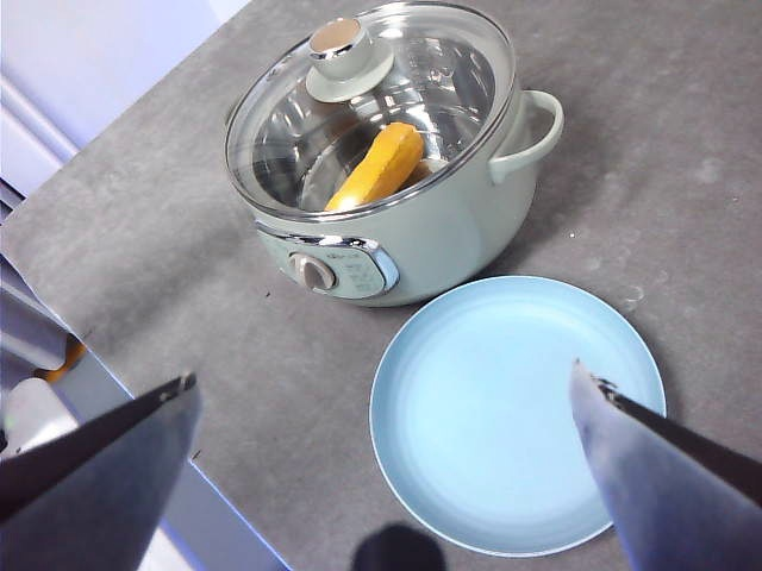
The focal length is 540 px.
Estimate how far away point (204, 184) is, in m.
0.657
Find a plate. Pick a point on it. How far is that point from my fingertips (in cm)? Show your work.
Where the fingertips would meet: at (390, 387), depth: about 13.4 cm
Plate: at (518, 411), depth: about 38.3 cm
Ahead = object depth - fingertip depth = 38.3 - 13.4 = 24.9 cm
Right of the fingertips: about 9.1 cm
Down from the fingertips: about 6.5 cm
Total distance = sqrt(ahead^2 + right^2 + down^2) = sqrt(24.9^2 + 9.1^2 + 6.5^2) = 27.3 cm
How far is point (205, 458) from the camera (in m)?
0.445
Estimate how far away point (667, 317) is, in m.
0.393
